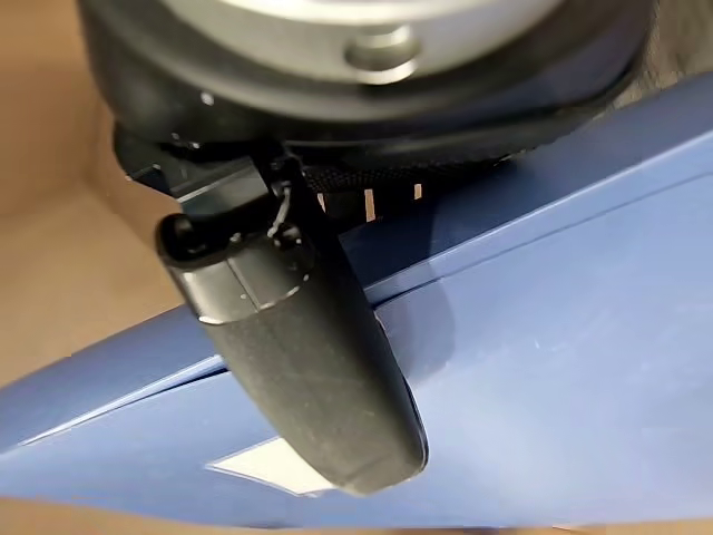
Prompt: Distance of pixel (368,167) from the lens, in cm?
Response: 6.5 cm

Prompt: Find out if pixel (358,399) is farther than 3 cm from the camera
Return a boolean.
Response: true

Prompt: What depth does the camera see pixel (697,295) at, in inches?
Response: 3.4 in

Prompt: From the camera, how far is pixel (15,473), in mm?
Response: 132 mm

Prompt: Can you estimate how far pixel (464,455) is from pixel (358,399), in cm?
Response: 11.2 cm

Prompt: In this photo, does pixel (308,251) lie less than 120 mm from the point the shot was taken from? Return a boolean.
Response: true

